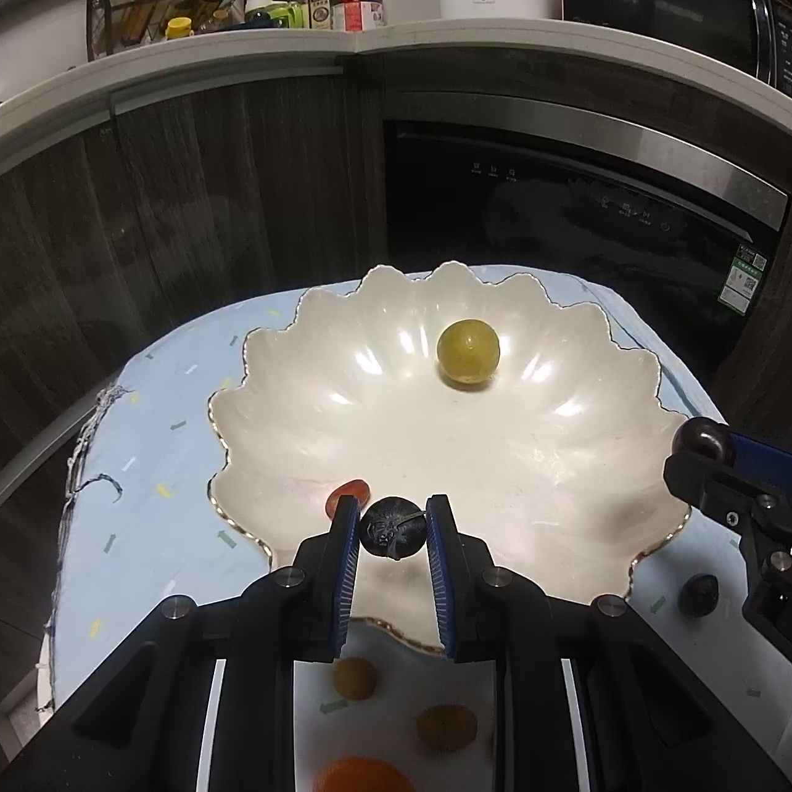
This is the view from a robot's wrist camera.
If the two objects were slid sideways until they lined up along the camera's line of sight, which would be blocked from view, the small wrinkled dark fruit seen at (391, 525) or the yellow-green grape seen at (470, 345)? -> the yellow-green grape
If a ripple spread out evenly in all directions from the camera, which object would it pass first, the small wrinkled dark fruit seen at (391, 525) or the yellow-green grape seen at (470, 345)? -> the small wrinkled dark fruit
